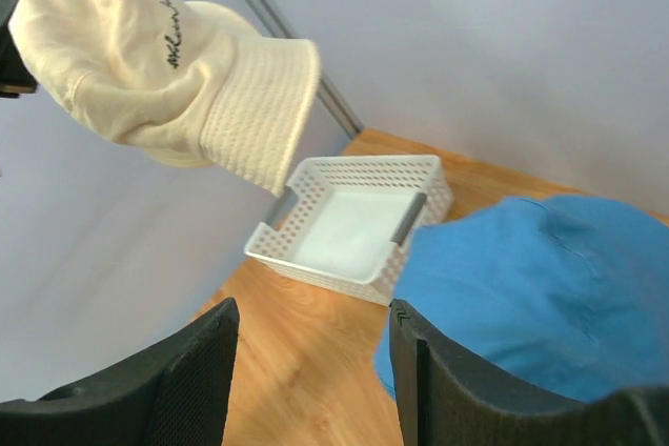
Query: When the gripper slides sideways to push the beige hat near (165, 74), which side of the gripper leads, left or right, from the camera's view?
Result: Left
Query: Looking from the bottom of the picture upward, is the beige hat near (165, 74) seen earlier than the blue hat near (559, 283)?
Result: No
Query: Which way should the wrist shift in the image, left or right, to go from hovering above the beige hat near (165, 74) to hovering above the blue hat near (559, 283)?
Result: Right
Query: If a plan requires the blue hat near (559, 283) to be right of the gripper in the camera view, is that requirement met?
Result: Yes
